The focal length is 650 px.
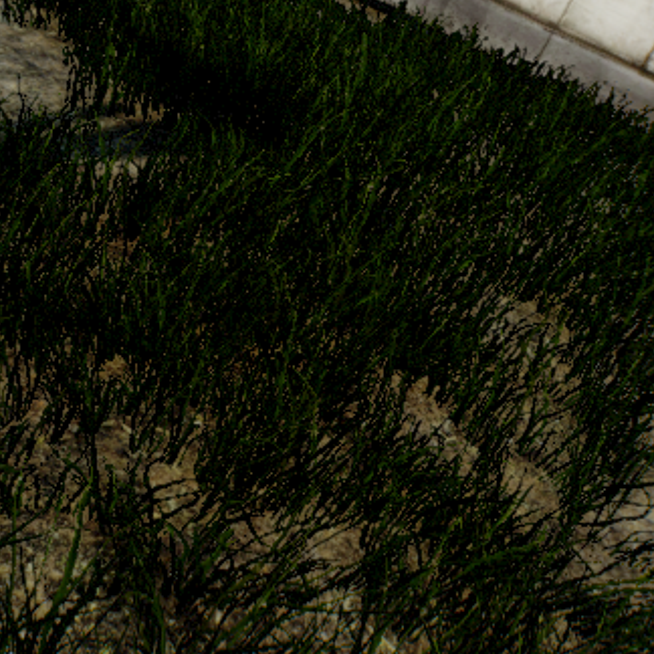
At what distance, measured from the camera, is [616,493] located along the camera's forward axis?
9.22 feet

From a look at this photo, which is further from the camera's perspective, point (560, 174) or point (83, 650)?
point (560, 174)

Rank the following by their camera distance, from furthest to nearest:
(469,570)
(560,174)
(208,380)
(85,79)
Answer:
(560,174) → (85,79) → (208,380) → (469,570)

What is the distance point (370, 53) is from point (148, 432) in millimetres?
4734

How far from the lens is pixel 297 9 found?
5.92 m

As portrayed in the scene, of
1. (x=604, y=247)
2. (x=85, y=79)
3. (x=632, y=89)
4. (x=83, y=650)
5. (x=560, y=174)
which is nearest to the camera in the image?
(x=83, y=650)

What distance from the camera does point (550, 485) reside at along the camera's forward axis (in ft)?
9.29

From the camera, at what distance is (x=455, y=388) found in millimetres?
2800

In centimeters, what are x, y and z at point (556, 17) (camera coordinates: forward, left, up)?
(854, -311, 426)

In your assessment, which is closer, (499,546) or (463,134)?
(499,546)

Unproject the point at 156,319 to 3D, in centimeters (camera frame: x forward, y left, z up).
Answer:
(228, 61, 4)

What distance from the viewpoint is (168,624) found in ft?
5.94

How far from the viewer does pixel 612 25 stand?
831 centimetres

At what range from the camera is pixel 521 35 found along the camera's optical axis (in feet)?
28.8

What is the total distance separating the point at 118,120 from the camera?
3818 mm

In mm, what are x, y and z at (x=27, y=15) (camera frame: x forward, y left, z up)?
(4518, 2253, 2346)

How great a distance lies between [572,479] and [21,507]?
1.99 m

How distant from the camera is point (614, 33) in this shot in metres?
8.34

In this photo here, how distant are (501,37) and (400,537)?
8821mm

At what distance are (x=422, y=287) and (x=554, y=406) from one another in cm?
97

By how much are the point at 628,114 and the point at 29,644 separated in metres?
9.04

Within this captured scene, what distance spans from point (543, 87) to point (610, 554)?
22.1ft

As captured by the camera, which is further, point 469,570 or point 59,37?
point 59,37
